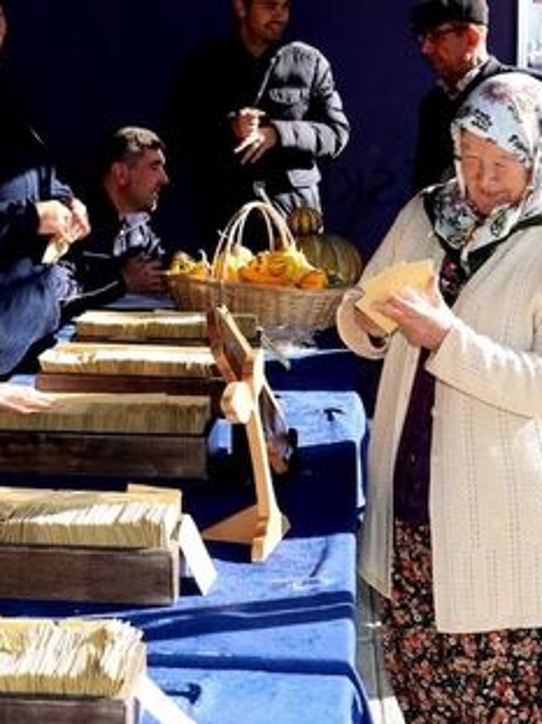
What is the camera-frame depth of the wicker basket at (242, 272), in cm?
301.6
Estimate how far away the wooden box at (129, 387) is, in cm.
283.6
